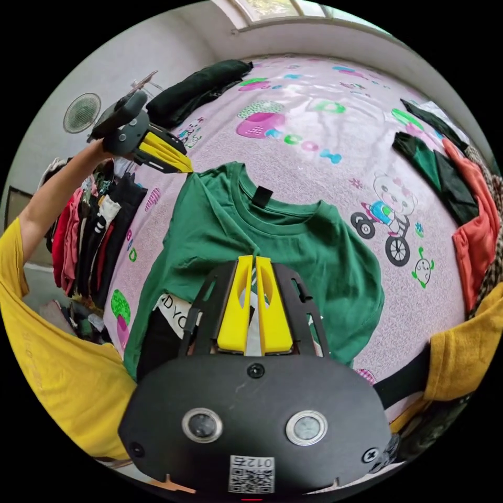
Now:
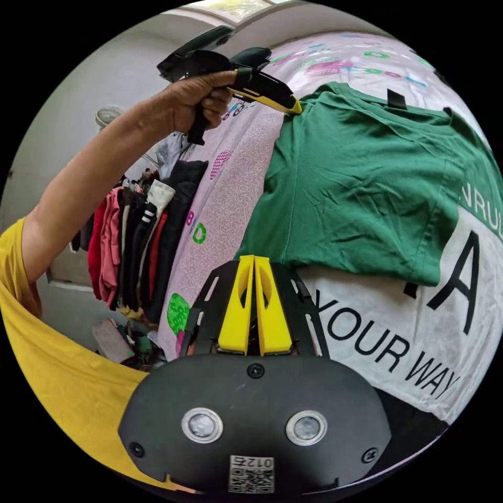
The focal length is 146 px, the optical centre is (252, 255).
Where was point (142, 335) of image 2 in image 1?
[83, 317]
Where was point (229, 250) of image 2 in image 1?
[147, 273]
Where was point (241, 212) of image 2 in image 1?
[155, 252]
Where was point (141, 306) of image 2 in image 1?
[90, 294]
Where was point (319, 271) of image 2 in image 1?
[177, 297]
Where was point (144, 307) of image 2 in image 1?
[93, 295]
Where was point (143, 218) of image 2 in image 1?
[95, 228]
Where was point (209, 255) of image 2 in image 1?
[138, 271]
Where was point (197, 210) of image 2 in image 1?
[134, 232]
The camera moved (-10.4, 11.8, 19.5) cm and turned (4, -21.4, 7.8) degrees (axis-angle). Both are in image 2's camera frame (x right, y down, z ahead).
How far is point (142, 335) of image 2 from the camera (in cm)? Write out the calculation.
In image 1: (83, 317)
Lens distortion: too large to triangulate
Depth by eye ≈ 195.9 cm
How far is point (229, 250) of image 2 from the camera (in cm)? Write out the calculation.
In image 1: (147, 273)
Lens distortion: too large to triangulate
Depth by eye ≈ 24.6 cm
